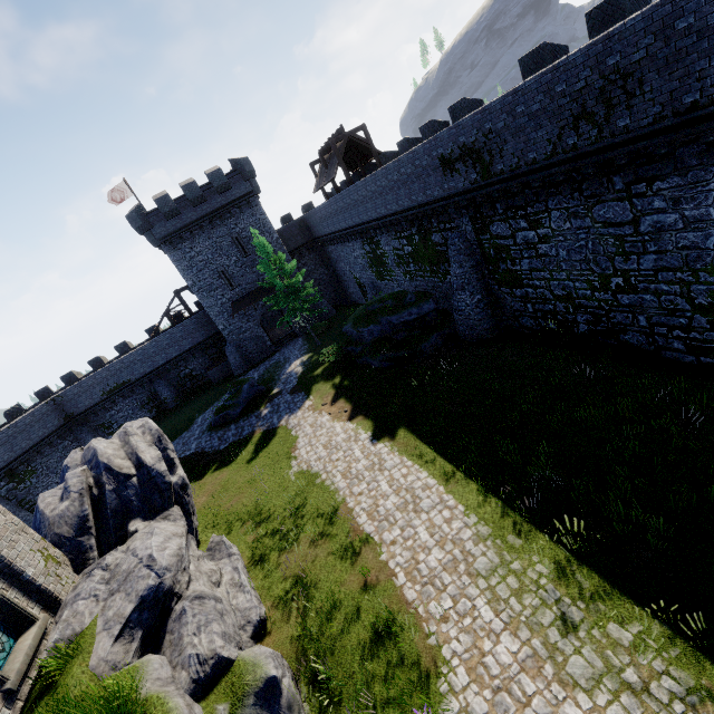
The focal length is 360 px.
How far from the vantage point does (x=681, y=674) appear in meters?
6.42

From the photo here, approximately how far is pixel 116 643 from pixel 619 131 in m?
18.0

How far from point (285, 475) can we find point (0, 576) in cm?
1004

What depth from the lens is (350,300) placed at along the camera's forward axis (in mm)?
42312

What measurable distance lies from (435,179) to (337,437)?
1350 centimetres

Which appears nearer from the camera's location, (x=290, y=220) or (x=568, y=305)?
(x=568, y=305)

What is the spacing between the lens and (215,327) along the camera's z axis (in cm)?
3825

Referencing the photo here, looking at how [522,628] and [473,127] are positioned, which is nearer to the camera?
[522,628]

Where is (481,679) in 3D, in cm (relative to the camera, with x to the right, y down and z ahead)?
(264, 686, 758)

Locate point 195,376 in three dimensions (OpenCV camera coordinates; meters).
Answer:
(-17.64, 2.14, 39.06)

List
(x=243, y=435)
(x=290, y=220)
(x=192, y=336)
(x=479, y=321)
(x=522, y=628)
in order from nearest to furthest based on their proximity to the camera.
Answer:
1. (x=522, y=628)
2. (x=479, y=321)
3. (x=243, y=435)
4. (x=192, y=336)
5. (x=290, y=220)

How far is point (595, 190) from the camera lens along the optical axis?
11.7 metres

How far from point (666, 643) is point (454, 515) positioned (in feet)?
17.3

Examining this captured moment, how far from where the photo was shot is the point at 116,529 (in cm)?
1181

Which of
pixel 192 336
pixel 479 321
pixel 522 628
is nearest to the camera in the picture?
pixel 522 628

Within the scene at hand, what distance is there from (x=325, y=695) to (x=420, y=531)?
4.70 metres

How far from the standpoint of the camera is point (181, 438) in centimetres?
2738

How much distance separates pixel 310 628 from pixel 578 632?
664cm

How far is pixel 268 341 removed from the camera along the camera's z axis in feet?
123

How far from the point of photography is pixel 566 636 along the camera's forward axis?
758 centimetres

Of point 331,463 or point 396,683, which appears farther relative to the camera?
point 331,463

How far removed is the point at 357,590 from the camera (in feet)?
34.3

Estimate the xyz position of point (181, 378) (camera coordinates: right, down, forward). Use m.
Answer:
(-18.98, 2.35, 38.56)
